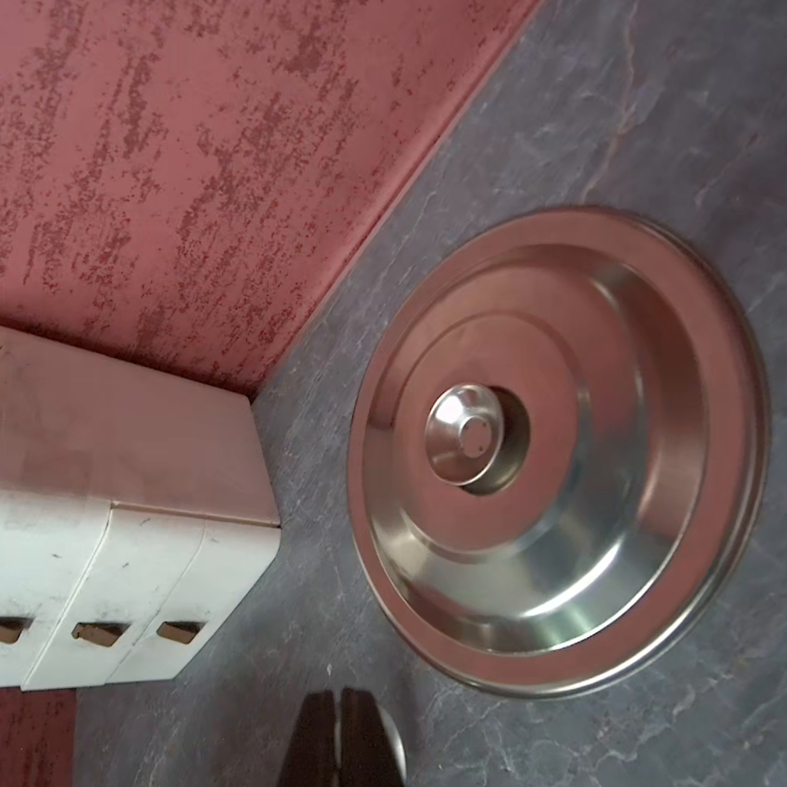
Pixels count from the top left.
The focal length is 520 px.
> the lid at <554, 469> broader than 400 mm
No.
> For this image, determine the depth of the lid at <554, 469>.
Maybe 26.8 cm.
